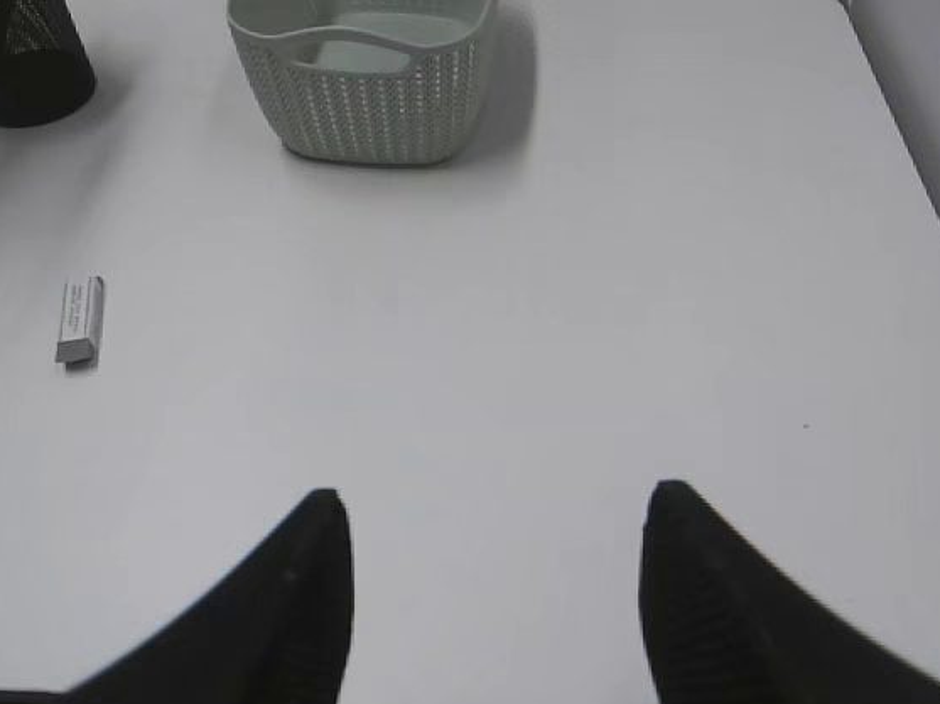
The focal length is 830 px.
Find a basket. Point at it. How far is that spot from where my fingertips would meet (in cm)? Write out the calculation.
Where the fingertips would meet: pixel (502, 548), depth ≈ 12.1 cm
Basket: pixel (363, 75), depth ≈ 45.6 cm
Forward = object depth − fingertip depth = 45.6 − 12.1 = 33.5 cm
Right of the fingertips ≈ -7.9 cm
Down from the fingertips ≈ -18.9 cm
Total distance = √(forward² + right² + down²) = √(33.5² + (-7.9)² + (-18.9)²) = 39.3 cm
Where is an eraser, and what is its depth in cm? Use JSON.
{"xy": [80, 318], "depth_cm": 42.2}
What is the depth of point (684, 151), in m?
0.530
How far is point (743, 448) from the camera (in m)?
0.394
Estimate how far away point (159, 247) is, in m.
0.467
